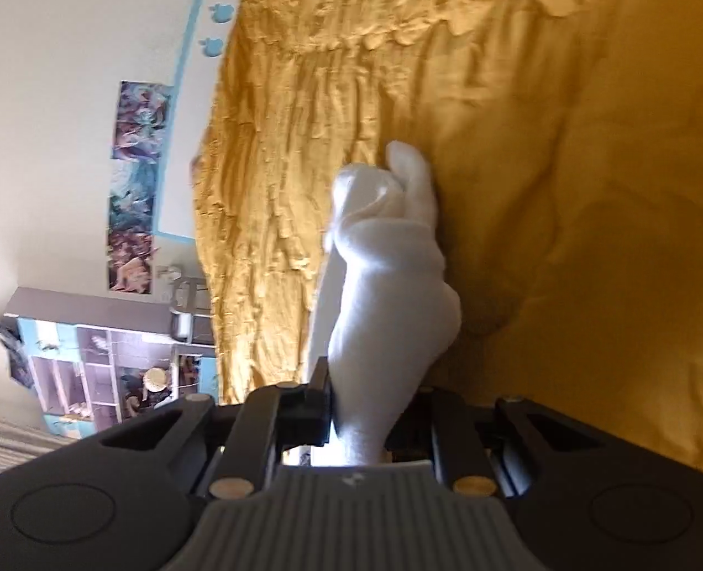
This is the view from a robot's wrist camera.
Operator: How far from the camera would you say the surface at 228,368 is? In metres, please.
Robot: 1.33 m
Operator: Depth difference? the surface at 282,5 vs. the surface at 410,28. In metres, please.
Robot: 0.90 m
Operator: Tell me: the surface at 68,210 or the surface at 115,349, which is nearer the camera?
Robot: the surface at 68,210
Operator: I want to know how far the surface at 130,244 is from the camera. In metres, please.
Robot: 2.12 m
